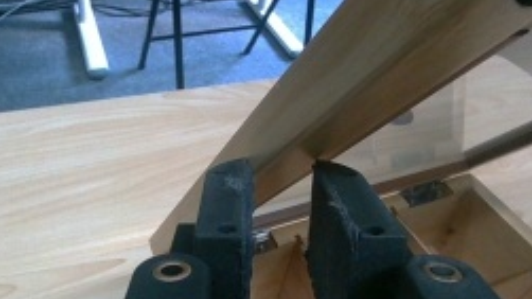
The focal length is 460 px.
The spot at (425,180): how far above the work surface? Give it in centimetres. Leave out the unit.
7.5
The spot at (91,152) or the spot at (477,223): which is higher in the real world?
spot at (477,223)
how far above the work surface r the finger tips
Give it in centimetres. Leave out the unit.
19.2
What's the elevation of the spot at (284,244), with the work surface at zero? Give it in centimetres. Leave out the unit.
7.3
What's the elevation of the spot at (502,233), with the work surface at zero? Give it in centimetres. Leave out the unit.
6.5
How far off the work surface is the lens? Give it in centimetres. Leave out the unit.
27.4
